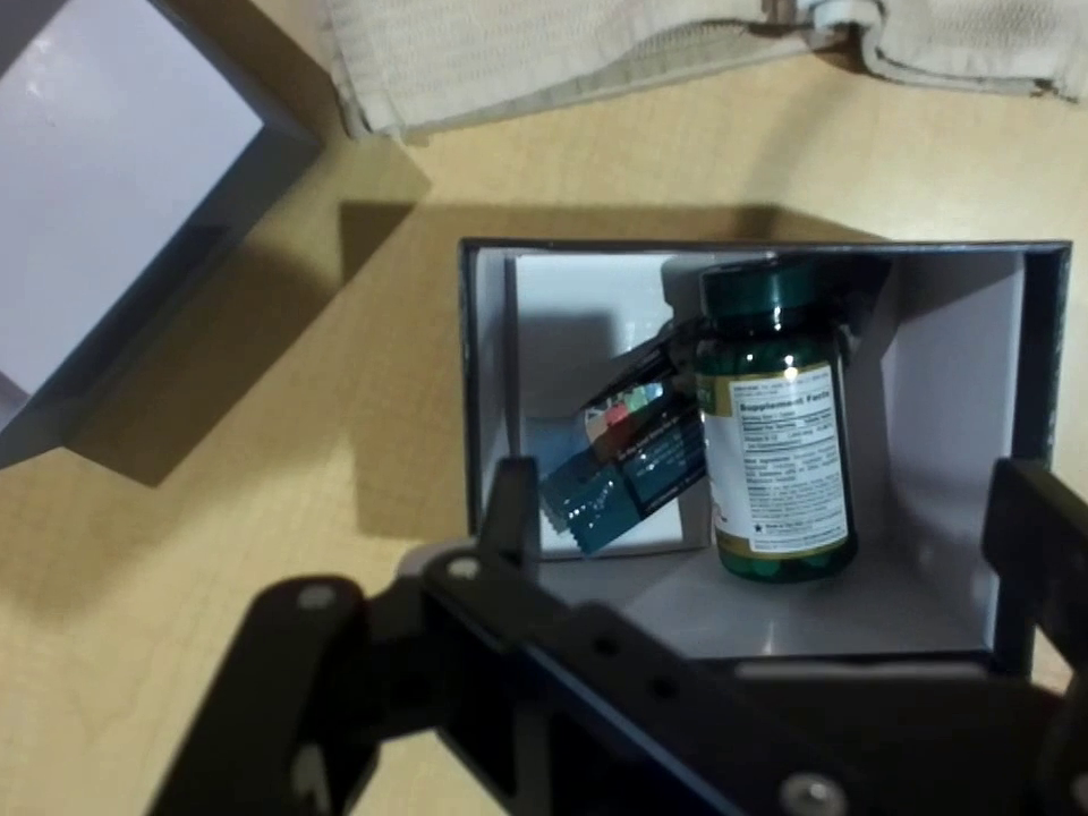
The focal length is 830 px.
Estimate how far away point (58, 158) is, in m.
0.297
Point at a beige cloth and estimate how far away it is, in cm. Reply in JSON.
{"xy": [443, 64], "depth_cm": 29.0}
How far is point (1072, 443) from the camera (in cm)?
34.1
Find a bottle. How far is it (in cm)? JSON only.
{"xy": [766, 364], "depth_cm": 27.8}
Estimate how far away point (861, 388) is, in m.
0.328
